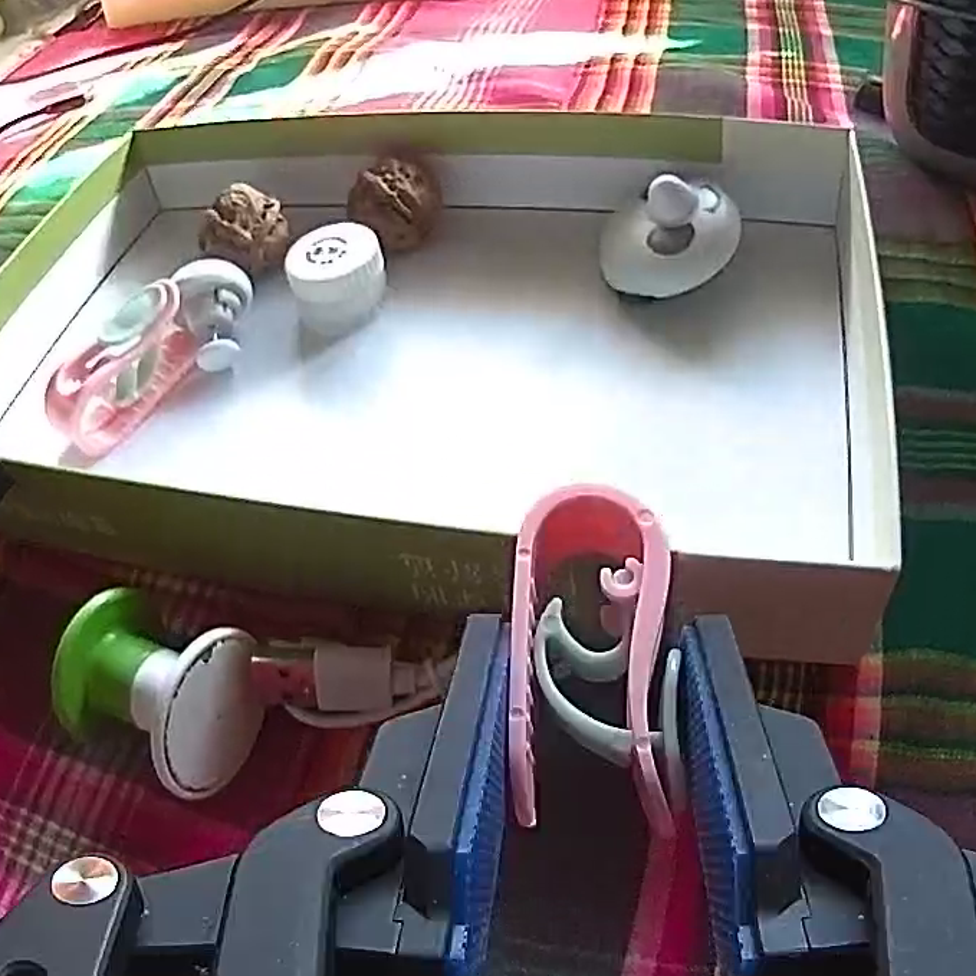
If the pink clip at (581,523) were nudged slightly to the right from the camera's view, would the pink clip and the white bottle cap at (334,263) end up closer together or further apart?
further apart
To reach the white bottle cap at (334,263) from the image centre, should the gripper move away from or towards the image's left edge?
towards
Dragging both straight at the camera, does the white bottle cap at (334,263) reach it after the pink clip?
yes
